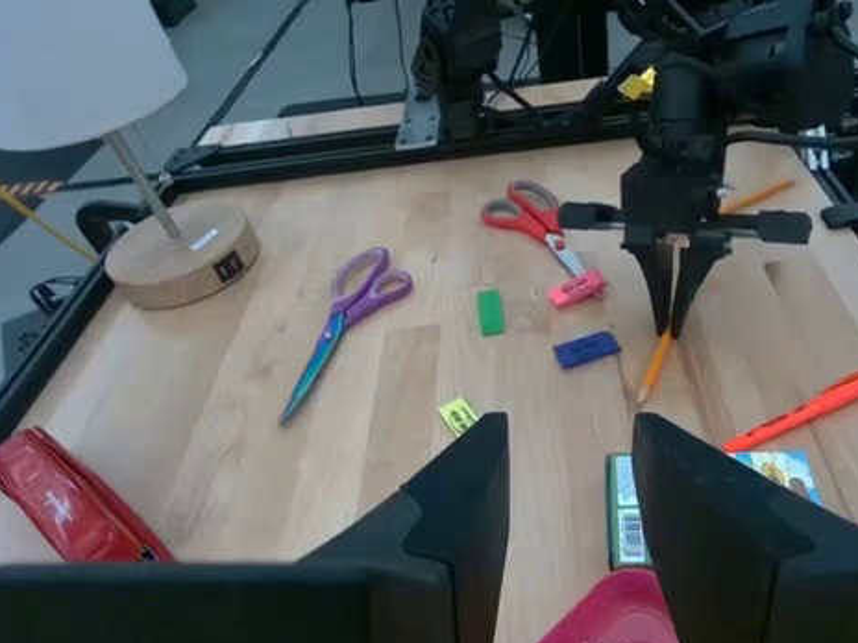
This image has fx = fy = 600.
Where's the pencil located at (655, 361) relative to the claw, left or right?
right

How much further along its pointing direction must the tool tip go to reach the level of the pencil located at (655, 361)?
~32.0 centimeters

